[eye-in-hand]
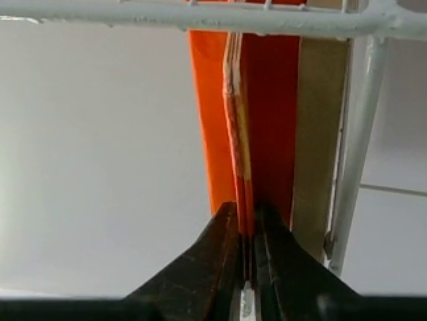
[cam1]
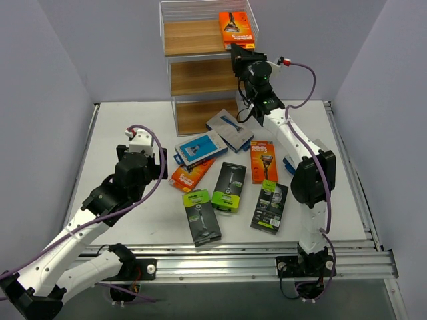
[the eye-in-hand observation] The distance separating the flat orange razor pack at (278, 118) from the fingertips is 2 inches.
